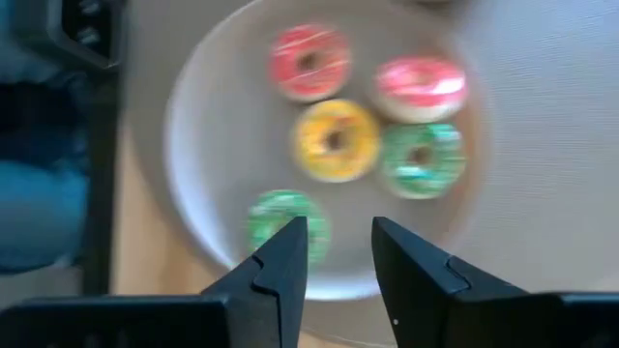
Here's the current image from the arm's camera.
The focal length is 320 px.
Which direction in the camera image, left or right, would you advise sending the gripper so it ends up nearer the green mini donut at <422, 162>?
right
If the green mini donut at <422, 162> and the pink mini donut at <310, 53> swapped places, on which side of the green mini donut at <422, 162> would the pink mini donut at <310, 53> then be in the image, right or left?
right
